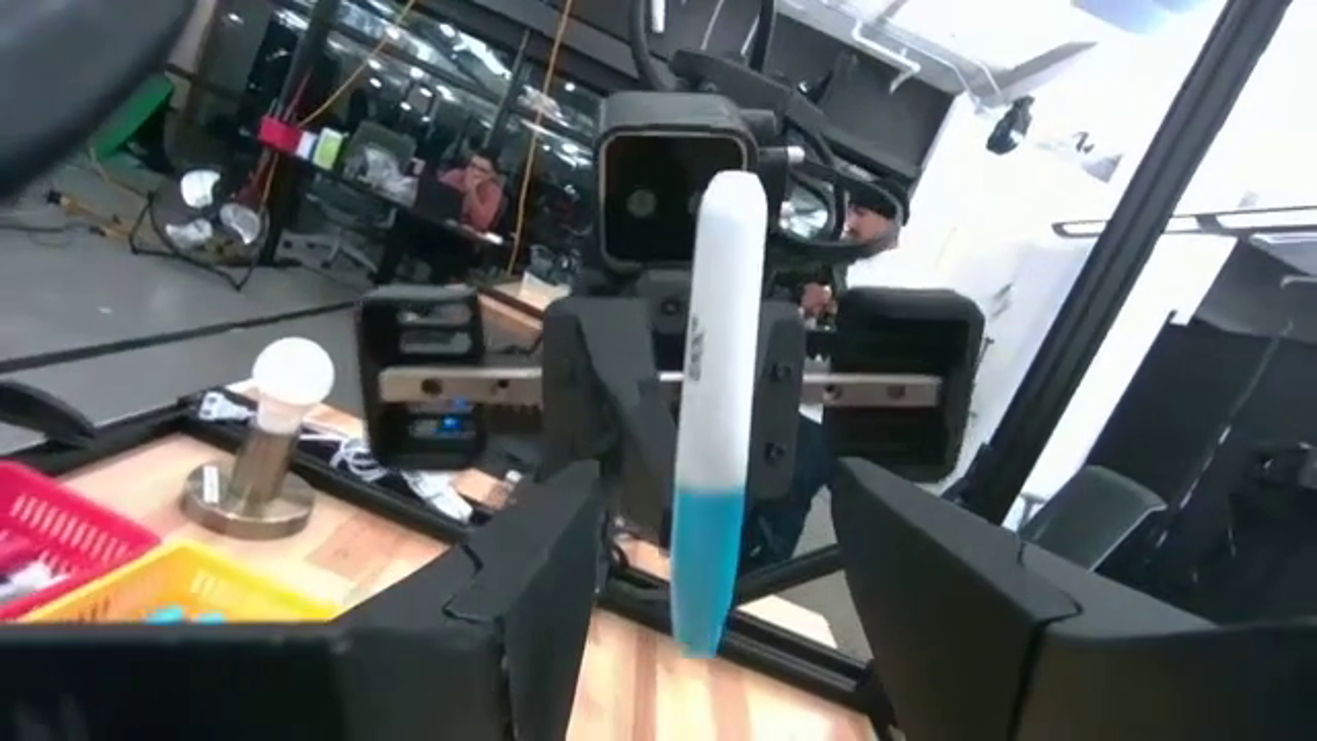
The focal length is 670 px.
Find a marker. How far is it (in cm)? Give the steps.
Location: (721, 330)
Edge pixels: (681, 410), (749, 416)
Span in pixels = √((749 − 681)² + (416 − 410)²) = 68 px
Actual span ≈ 1.0 cm
Depth = focal length × actual span / span in pixels = 670 × 1.0 / 68 = 9.9 cm
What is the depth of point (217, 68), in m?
3.961
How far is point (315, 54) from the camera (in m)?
3.963
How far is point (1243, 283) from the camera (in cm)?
336.7
